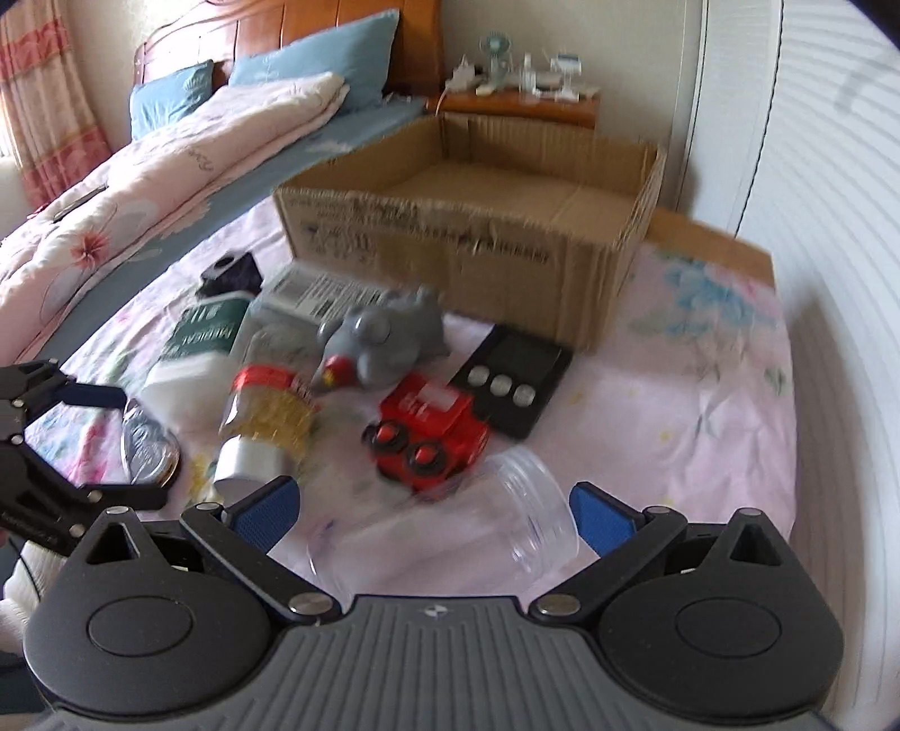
To head to the red toy truck, should the box at column 367, row 214 move down or up in the image?
Answer:
down
width of the red toy truck less than 0.065 m?
Answer:
yes
Hey, how would you shift the grey toy at column 370, row 346 so it ends up where the box at column 367, row 214 is? Use the camera's left/right, up/down and forward/back. I need it in metres.
Answer:
0.014 m left, 0.092 m up and 0.060 m forward
